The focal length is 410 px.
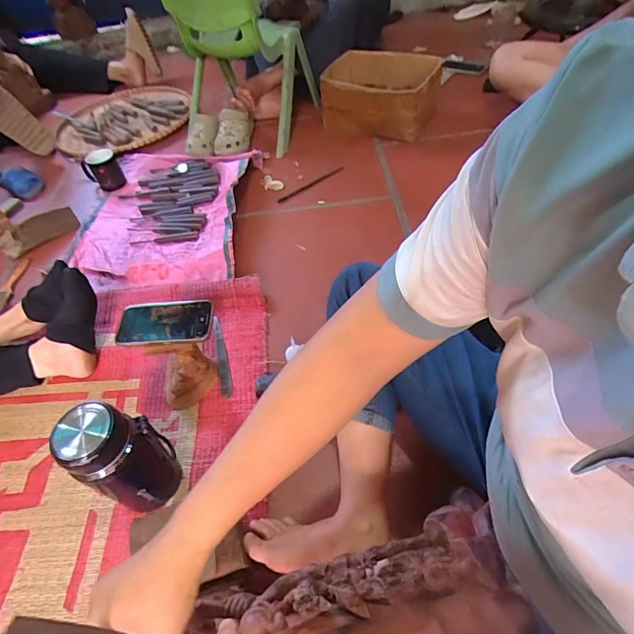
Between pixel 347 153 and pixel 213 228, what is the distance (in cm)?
45.4

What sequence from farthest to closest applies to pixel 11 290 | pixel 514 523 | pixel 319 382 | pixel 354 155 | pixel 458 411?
pixel 354 155 > pixel 11 290 > pixel 458 411 > pixel 514 523 > pixel 319 382

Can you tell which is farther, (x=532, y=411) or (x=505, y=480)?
(x=505, y=480)

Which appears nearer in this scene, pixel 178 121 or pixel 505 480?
pixel 505 480

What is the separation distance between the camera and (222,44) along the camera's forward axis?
1.037m

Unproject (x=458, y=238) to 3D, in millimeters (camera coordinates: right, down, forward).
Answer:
(91, -51, 263)

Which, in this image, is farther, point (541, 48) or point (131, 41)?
point (131, 41)

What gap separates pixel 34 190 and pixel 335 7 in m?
1.084

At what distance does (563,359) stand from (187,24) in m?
1.196

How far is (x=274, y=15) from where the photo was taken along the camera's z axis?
1.192 meters

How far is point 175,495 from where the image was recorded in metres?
0.648

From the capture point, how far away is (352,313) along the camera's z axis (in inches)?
13.67

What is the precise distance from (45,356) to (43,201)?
0.654m

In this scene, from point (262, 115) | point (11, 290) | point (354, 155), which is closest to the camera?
point (11, 290)

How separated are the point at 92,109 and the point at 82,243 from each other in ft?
2.448

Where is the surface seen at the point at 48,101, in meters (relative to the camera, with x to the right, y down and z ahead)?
(-1.025, -0.823, 1.555)

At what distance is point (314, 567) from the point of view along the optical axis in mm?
410

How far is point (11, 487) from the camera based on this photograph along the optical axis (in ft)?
2.224

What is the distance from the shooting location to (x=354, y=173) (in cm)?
117.2

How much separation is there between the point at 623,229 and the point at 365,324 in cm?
18.3

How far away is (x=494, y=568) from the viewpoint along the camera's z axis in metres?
0.414

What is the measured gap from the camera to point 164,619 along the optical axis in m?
0.293

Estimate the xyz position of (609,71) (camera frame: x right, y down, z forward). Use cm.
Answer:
(13.6, -11.4, 19.0)
